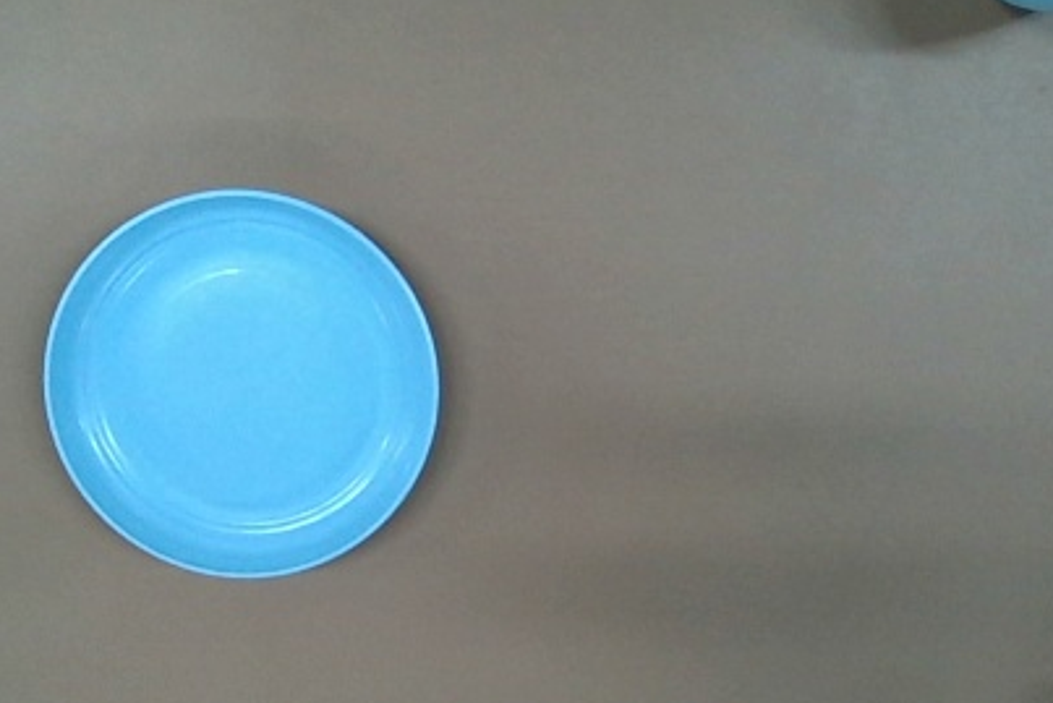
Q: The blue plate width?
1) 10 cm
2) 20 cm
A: 2
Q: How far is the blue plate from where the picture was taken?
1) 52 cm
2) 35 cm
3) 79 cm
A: 1
